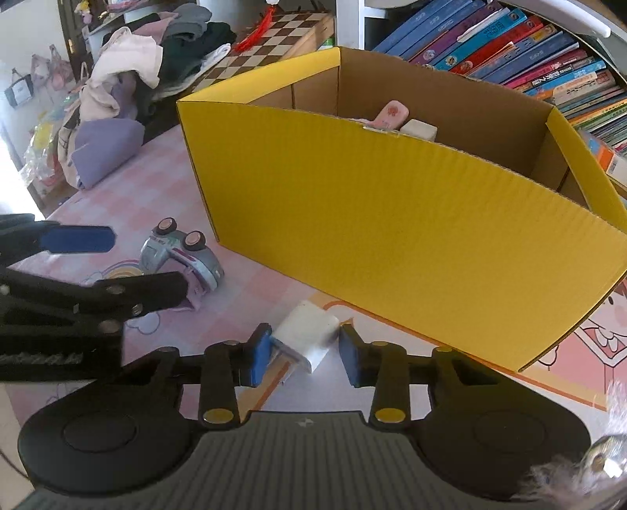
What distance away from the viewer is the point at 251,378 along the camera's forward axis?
97mm

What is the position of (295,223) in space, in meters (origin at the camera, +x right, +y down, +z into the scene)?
(-0.004, -0.020, 0.154)

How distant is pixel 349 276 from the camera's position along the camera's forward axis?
162mm

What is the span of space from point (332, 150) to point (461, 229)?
0.060m

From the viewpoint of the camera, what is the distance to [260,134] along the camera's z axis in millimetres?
122

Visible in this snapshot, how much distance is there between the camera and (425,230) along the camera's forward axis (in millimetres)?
111

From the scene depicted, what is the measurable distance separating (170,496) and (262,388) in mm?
124

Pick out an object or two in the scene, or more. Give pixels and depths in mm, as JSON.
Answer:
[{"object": "truck", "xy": [178, 255], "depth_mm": 165}, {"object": "yellow cardboard box", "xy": [392, 235], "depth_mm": 123}, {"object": "white block", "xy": [308, 334], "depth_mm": 135}]

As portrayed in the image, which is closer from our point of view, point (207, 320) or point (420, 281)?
point (420, 281)

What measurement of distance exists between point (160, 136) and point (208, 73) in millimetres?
132

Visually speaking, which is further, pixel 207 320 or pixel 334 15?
pixel 334 15

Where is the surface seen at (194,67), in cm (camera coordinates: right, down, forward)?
(-18.7, -33.5, 40.1)

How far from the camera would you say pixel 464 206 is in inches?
3.70

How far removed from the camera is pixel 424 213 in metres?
0.106

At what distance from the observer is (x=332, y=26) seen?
40.5 centimetres

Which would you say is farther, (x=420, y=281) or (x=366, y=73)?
(x=366, y=73)

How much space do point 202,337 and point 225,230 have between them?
0.249 ft

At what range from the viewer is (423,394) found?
0.136 meters
